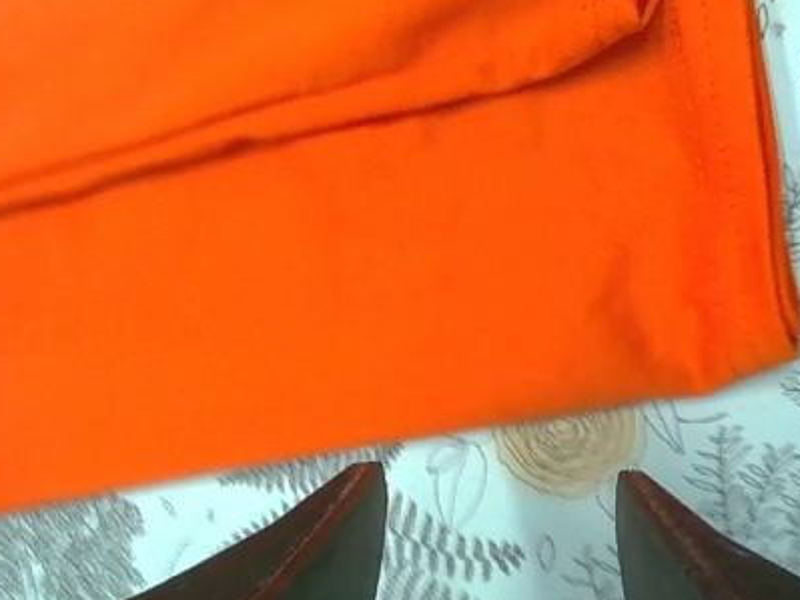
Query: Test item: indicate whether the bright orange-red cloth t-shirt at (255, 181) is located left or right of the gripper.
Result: Left
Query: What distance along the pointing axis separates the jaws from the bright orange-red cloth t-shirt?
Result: 10 centimeters
